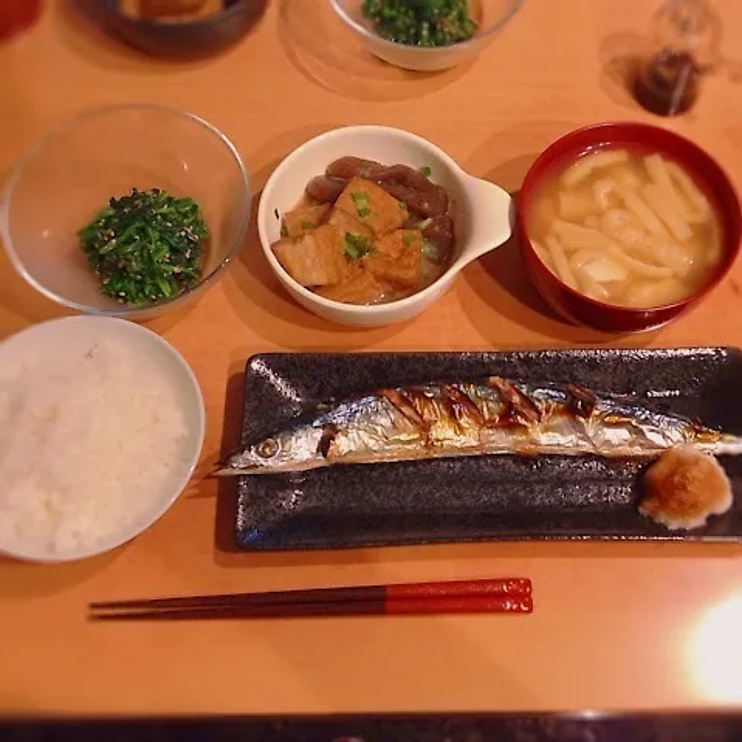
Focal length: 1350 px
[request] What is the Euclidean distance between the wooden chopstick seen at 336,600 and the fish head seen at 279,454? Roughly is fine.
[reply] 8 centimeters.
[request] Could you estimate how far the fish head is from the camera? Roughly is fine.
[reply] 71 centimeters.
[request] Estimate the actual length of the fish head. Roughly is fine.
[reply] 6 centimeters.
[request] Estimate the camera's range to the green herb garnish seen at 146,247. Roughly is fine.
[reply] 76 centimeters.
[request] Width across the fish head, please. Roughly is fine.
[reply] 2 centimeters.
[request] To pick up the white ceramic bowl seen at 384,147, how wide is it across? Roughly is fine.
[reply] 11 centimeters.
